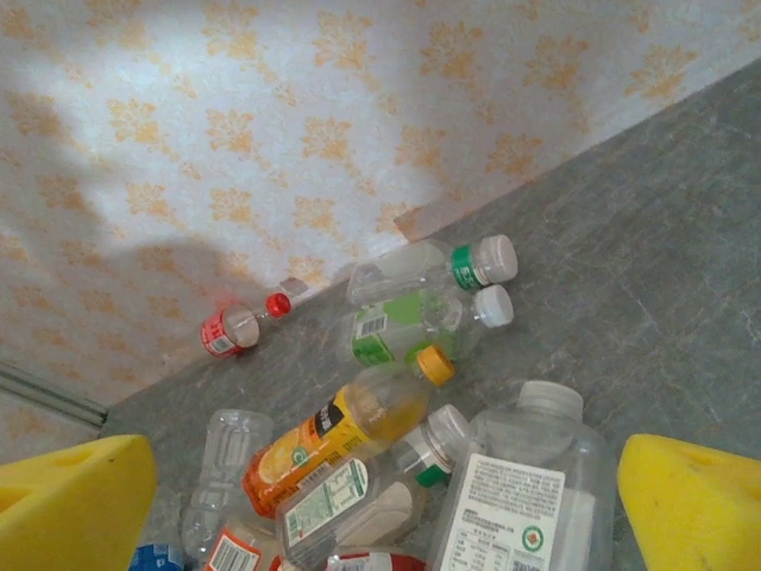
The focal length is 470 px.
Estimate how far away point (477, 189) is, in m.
0.502
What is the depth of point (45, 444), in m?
0.789
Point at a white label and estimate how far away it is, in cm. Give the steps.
Location: (523, 501)
Opposite edges: (455, 510), (554, 532)
Size in pixels = √((554 - 455)² + (532 - 510)²) = 101 px
True size ≈ 5.8 cm
Depth = focal length × true size / size in pixels = 470 × 5.8 / 101 = 27.0 cm
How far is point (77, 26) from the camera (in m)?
0.392
